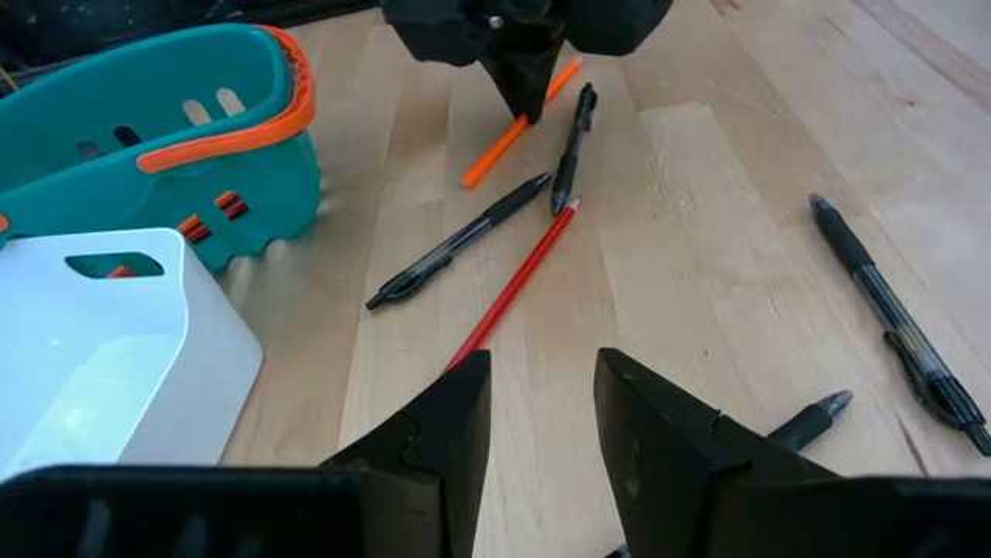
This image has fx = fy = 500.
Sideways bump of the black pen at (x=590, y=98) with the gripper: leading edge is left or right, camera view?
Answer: right
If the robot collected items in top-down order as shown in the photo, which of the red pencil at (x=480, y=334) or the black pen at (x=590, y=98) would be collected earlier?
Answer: the black pen
